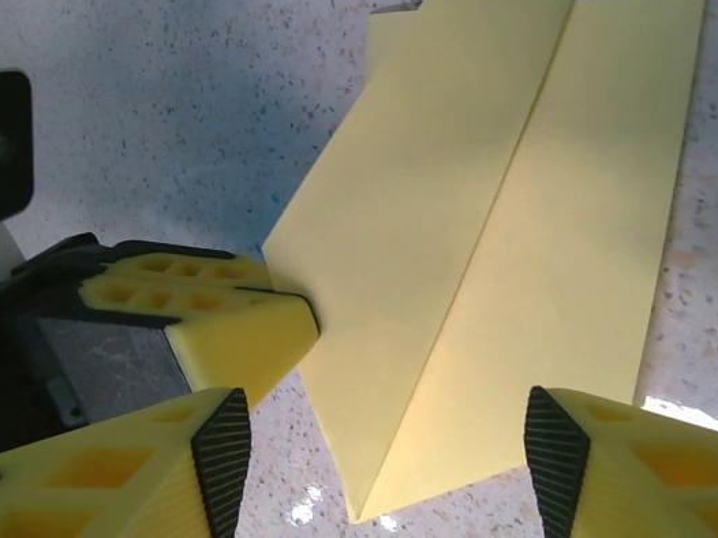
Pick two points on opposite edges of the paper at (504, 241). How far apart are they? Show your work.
True size ≈ 9.4 cm
Edge pixels: (292, 199), (656, 272)
Size in pixels = √((656 − 292)² + (272 − 199)²) = 371 px
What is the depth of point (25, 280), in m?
0.151
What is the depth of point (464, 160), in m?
0.145
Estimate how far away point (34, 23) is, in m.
0.386
